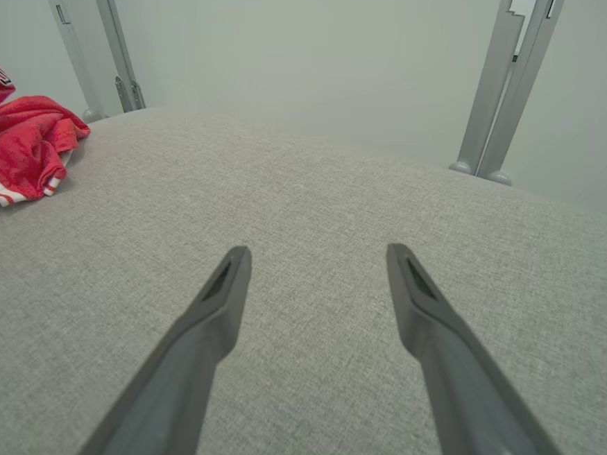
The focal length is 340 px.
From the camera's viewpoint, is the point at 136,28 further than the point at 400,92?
Yes

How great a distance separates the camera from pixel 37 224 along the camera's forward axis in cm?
24.6

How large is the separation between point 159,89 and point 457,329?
1.12 metres

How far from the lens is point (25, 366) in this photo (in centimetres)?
16.0

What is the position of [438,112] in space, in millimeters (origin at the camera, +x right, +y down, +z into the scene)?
(231, -196, 579)

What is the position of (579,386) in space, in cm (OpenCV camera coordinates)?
(11.9, 6.9, 14.3)

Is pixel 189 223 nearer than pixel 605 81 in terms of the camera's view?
Yes

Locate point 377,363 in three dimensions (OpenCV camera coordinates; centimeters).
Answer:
(3.3, 6.2, 15.3)

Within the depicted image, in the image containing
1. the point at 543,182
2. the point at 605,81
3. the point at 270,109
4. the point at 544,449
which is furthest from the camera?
the point at 270,109

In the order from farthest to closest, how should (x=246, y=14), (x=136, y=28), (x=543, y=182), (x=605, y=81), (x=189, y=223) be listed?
1. (x=136, y=28)
2. (x=246, y=14)
3. (x=543, y=182)
4. (x=605, y=81)
5. (x=189, y=223)

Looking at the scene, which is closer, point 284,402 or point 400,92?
point 284,402

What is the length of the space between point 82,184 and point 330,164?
0.22 metres

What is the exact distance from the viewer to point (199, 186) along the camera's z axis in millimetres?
278

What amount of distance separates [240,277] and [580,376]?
158mm

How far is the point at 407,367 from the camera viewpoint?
15.1 cm

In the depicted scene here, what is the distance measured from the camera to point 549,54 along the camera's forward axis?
0.45 metres

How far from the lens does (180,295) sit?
188 millimetres

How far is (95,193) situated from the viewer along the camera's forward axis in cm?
27.7

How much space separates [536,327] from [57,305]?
0.25 m

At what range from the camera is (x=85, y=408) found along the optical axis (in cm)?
14.4

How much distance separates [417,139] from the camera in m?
0.62

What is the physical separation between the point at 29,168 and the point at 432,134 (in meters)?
0.57

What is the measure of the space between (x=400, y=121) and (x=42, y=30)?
2.440ft
